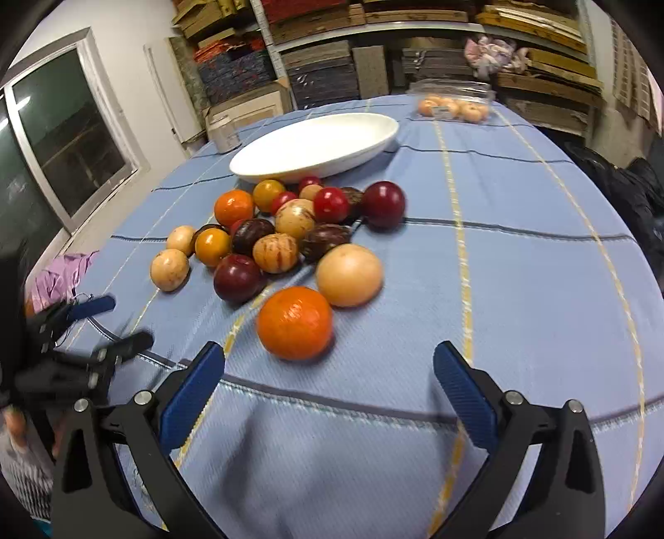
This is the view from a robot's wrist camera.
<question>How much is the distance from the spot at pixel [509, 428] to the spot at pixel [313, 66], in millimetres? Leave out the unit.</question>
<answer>1608</answer>
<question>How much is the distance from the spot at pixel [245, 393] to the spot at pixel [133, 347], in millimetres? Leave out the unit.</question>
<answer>90</answer>
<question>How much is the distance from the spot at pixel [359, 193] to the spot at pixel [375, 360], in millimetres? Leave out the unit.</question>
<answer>158</answer>
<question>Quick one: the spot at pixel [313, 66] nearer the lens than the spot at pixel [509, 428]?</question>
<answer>No</answer>
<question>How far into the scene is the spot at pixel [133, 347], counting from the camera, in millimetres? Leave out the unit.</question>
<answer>138</answer>
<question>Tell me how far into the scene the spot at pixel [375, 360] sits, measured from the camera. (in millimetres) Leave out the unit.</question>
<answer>145</answer>
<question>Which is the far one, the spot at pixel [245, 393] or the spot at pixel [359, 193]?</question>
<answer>spot at pixel [359, 193]</answer>
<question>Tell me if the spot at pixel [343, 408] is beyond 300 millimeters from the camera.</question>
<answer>No</answer>
